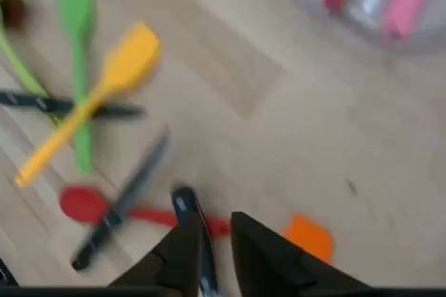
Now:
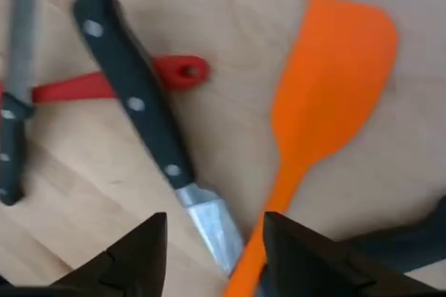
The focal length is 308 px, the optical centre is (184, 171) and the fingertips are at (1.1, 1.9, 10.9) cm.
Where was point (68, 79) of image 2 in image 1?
[151, 210]
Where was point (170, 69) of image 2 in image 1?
[214, 227]
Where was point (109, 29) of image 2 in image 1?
[189, 207]
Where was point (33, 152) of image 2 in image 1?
[108, 242]
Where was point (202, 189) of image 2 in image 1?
[218, 295]
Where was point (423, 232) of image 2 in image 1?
out of view
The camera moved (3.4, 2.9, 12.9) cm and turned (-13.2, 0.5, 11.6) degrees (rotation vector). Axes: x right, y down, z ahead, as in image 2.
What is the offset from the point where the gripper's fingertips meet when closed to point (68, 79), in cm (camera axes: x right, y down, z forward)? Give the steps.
Match in image 1: (151, 210)
Lens distortion: small
With the camera's turn undone = (151, 210) rotated by (13.2, -0.5, -11.6) degrees = (150, 145)
Parallax in x = 150 - 68 = 82 px
Pixels from centre = 150 - 184 = -34 px
Depth = (focal length * move right - pixels from centre * move ahead) / parallax = (308 * 3.4 - (-34) * 12.9) / 82 = (1047.2 - (-438.6)) / 82 = 1485.8 / 82 = 18.1 cm
Right of the camera = (x - centre x) * depth / focal length = (68 - 184) * 18.1 / 308 = -6.8 cm
Down from the camera = (y - centre y) * depth / focal length = (79 - 171) * 18.1 / 308 = -5.4 cm
Offset = (right, down, depth) - fingertips = (-6.8, -5.4, 18.1) - (1.1, 1.9, 10.9) = (-7.9, -7.3, 7.2) cm
Would the fingertips close on that exact spot? no
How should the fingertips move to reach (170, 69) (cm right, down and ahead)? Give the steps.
Match in image 1: (214, 227)
Lens distortion: small
With the camera's turn undone = (214, 227) rotated by (13.2, -0.5, -11.6) degrees = (214, 149)
Parallax in y = 149 - 69 = 80 px
Pixels from centre = 149 - 171 = -22 px
Depth = (focal length * move down - pixels from centre * move ahead) / parallax = (308 * 2.9 - (-22) * 12.9) / 80 = (893.2 - (-283.8)) / 80 = 1177 / 80 = 14.7 cm
Right of the camera = (x - centre x) * depth / focal length = (170 - 184) * 14.7 / 308 = -0.7 cm
Down from the camera = (y - centre y) * depth / focal length = (69 - 171) * 14.7 / 308 = -4.9 cm
Offset = (right, down, depth) - fingertips = (-0.7, -4.9, 14.7) - (1.1, 1.9, 10.9) = (-1.8, -6.8, 3.8) cm
Would the fingertips close on that exact spot? no
